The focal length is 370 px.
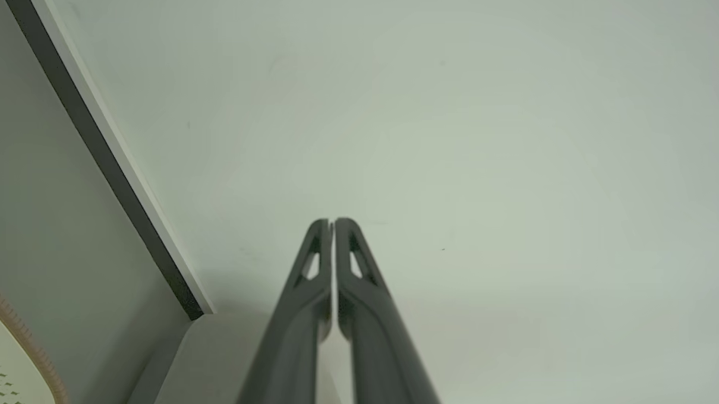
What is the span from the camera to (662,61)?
1.843 ft

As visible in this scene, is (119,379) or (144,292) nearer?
(119,379)

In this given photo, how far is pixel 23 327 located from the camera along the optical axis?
31.7 cm

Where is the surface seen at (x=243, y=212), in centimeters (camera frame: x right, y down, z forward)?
(-22.4, 2.0, 69.7)

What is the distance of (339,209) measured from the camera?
69.5cm

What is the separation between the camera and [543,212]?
0.709 meters

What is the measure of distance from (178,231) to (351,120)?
1.380 feet

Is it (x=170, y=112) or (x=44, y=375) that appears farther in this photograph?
(x=170, y=112)

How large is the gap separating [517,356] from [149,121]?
96.8 cm

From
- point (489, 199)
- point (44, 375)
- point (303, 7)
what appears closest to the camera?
point (44, 375)

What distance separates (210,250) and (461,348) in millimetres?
636

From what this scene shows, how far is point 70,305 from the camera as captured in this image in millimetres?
538

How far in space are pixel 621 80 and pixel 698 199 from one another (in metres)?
0.300

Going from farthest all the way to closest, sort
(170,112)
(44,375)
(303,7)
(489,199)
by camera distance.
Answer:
(489,199) → (170,112) → (303,7) → (44,375)

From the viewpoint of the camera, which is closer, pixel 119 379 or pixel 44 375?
pixel 44 375

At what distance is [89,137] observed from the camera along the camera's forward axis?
0.597m

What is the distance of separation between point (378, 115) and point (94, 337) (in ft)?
1.976

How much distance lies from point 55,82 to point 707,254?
123.0cm

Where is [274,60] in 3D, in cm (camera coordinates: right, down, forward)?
(-12.8, -21.3, 54.5)

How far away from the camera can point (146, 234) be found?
716 mm

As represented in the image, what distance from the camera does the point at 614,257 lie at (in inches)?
30.22

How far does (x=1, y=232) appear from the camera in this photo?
0.443 metres

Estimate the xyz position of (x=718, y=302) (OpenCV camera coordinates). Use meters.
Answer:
(0.777, 0.218, 0.836)
